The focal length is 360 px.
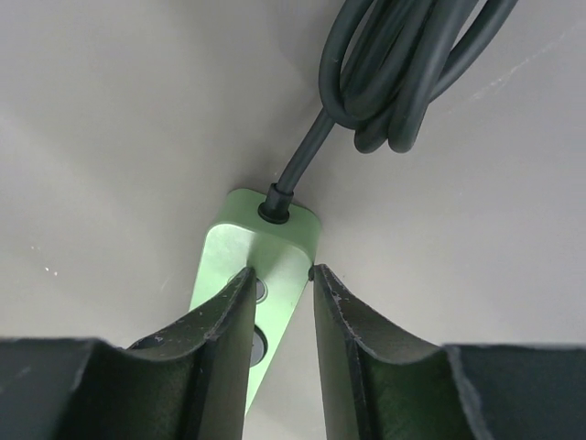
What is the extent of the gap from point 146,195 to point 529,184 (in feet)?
0.546

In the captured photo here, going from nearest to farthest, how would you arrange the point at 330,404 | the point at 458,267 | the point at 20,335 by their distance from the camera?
the point at 330,404 → the point at 458,267 → the point at 20,335

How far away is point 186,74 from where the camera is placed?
5.41 inches

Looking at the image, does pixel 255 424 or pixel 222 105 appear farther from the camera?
pixel 255 424

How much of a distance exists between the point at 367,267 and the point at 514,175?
0.240 ft

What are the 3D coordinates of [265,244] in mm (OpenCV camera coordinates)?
(-11, 8, 138)

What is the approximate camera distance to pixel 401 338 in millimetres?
77

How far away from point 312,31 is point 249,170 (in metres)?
0.059

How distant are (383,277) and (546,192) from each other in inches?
3.03

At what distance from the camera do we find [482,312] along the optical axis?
0.179m

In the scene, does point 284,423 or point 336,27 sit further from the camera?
point 284,423

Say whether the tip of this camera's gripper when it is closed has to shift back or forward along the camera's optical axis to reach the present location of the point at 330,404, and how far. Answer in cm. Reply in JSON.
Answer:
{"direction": "back", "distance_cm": 5.5}

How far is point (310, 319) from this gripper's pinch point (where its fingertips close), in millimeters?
58

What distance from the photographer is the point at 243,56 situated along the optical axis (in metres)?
0.131

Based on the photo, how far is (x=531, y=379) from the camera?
0.032 meters

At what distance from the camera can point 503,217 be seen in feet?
0.497

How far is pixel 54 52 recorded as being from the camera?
13.9cm

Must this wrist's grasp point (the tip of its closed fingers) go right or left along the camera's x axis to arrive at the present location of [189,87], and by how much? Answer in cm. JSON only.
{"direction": "left", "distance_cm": 3.7}

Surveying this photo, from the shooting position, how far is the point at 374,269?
174mm

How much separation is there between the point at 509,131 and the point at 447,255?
0.194ft

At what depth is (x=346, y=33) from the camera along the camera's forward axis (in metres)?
0.106

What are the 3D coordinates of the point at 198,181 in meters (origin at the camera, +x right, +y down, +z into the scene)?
(-0.042, -0.019, 0.161)

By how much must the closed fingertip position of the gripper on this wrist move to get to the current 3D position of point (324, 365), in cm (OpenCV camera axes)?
(1.3, 2.2, -4.3)

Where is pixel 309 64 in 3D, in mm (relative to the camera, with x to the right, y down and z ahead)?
(6, -58, 130)

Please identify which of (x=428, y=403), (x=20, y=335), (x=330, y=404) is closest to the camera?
(x=428, y=403)

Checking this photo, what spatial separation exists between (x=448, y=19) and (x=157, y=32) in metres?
0.102

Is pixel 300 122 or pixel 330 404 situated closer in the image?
pixel 330 404
